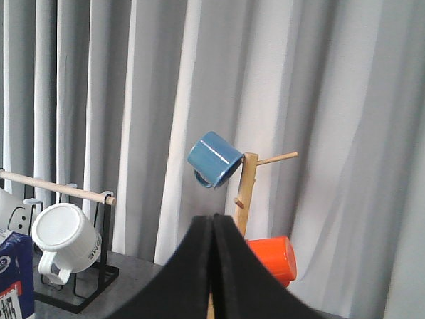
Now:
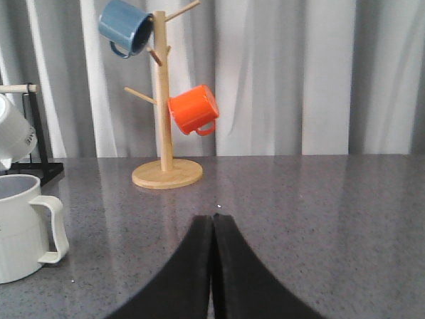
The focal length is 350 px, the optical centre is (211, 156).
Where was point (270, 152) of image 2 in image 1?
[344, 313]
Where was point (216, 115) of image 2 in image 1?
[293, 278]
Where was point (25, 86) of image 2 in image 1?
[103, 197]
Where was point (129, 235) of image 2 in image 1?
out of view
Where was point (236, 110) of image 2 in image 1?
[313, 257]
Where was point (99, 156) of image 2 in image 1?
[155, 262]
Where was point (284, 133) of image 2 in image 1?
[364, 294]
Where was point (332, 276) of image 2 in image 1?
out of view
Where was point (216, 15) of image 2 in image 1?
[310, 154]
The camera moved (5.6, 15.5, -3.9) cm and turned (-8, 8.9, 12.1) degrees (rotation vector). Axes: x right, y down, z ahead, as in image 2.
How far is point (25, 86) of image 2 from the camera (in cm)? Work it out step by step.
Match in image 1: (103, 197)
Lens distortion: small
Corrected for the turn = (103, 197) rotated by (8, -8.9, -12.1) degrees = (49, 178)
Parallax in y = 178 - 86 = 92 px
Pixels from centre = 178 - 156 = 22 px
Depth = (focal length * move down - pixels from centre * move ahead) / parallax = (350 * 15.5 - 22 * (-3.9)) / 92 = (5425 - (-85.8)) / 92 = 5510.8 / 92 = 59.9 cm
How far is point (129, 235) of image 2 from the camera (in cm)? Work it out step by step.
Match in image 1: out of view, so can't triangulate
Depth by eye: about 46.4 cm
